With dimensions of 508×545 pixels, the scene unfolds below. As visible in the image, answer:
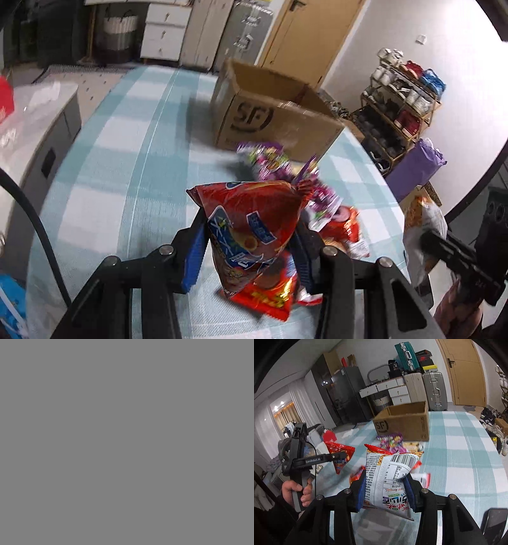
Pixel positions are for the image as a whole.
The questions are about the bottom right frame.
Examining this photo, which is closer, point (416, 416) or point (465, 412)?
point (416, 416)

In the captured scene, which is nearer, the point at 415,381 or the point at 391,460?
the point at 391,460

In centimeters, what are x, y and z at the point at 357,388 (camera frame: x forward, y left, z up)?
(186.6, 65.3, 139.5)

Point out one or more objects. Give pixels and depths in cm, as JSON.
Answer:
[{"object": "white noodle packet", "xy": [388, 477], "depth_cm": 8.4}]

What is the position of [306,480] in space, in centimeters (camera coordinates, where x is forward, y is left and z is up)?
(16.6, 18.8, -7.6)

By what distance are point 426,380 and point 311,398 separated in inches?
140.64

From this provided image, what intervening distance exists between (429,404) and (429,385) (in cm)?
33.9

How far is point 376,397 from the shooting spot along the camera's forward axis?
195.4cm

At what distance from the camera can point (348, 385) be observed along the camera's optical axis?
173.4 cm

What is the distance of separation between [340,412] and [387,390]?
5.099 ft

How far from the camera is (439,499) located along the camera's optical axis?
6.2 cm

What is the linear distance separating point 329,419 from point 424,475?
3.455 meters

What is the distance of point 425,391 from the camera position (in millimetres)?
1361

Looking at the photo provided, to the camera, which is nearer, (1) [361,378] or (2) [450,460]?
(2) [450,460]

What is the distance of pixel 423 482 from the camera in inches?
7.26

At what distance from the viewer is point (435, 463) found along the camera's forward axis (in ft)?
0.772

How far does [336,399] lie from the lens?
2179mm

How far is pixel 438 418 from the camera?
0.425 m
